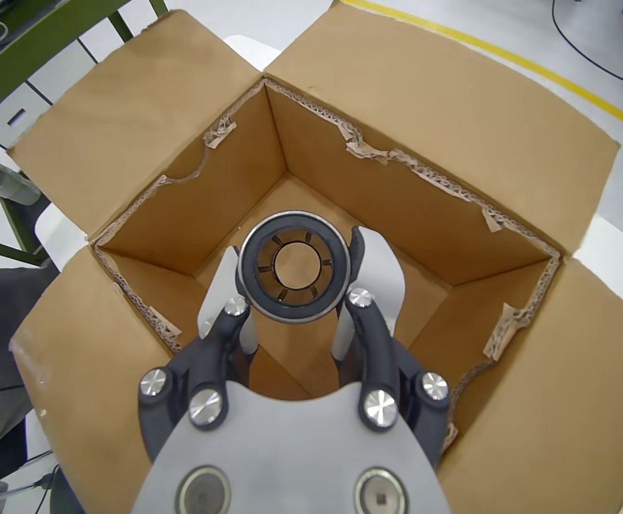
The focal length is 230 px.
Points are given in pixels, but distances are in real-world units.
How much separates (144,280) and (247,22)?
2.226 metres

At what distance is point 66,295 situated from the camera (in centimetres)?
18.0

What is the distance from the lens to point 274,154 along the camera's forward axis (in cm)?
31.2

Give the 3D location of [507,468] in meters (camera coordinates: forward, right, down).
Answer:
(0.116, 0.121, 0.128)

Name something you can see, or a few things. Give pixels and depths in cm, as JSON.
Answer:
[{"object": "bare brown box", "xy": [413, 214], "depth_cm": 22.9}, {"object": "dark hollow metal cylinder", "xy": [294, 265], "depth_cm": 31.9}]

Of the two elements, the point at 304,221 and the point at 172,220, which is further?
the point at 172,220

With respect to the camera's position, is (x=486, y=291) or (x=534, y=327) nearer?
(x=534, y=327)

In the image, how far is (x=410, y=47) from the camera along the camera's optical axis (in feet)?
0.654

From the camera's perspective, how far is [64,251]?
376mm

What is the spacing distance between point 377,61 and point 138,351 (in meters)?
0.310

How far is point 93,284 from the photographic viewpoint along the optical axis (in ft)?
0.585

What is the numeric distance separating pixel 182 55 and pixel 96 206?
16.8cm

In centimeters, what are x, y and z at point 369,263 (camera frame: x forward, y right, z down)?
(8.9, 2.6, 0.5)

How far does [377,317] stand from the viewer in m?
0.076

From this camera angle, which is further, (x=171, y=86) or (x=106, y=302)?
(x=171, y=86)

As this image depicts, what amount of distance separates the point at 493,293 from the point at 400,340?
0.414 ft

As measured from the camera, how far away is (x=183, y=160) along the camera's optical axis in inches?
8.53

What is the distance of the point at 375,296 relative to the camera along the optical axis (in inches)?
3.36
